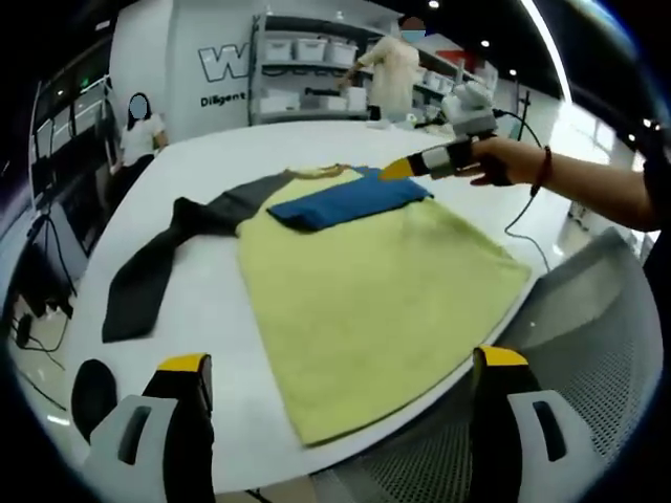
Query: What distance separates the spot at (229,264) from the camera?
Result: The range from the camera to the spot at (229,264) is 9.2 inches.
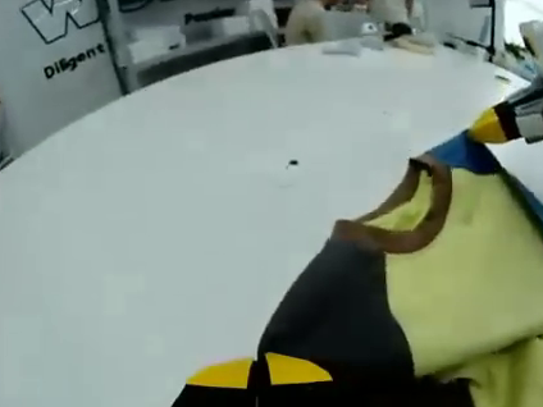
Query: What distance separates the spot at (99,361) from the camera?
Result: The range from the camera to the spot at (99,361) is 5.3 inches.
